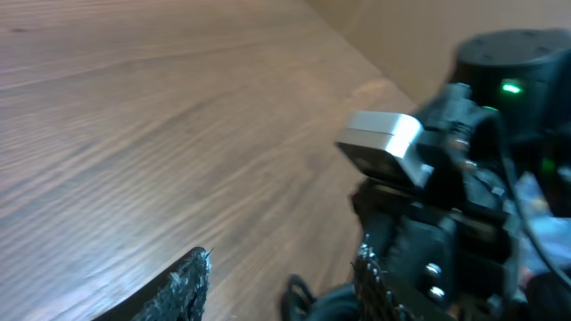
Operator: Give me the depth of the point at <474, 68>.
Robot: about 17.9 cm
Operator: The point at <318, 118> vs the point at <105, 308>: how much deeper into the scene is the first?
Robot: about 31.3 cm
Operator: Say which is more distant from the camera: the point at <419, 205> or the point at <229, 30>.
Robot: the point at <229, 30>
